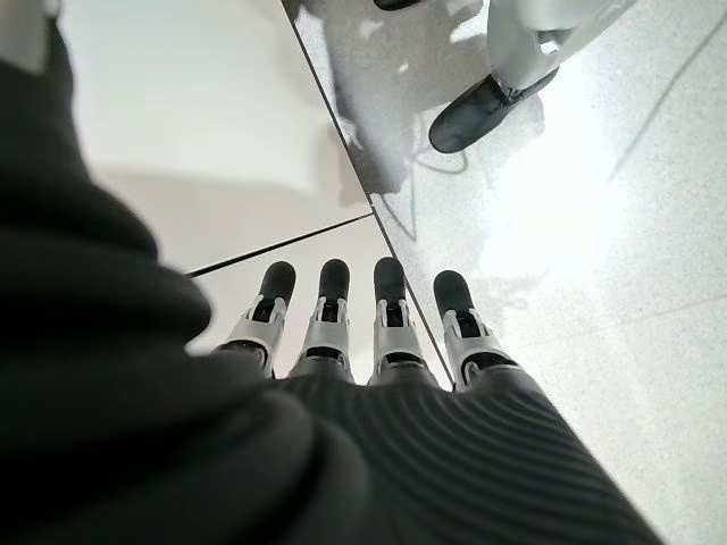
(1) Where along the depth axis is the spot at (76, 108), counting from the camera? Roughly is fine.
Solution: 0.16m
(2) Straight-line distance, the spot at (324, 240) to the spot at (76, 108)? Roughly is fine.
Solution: 0.22m
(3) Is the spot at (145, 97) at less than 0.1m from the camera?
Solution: no
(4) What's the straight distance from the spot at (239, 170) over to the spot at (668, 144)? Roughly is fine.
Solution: 0.54m
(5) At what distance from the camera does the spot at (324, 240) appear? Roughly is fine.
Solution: 0.34m
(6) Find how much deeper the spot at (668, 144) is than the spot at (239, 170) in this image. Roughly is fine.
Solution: 0.17m
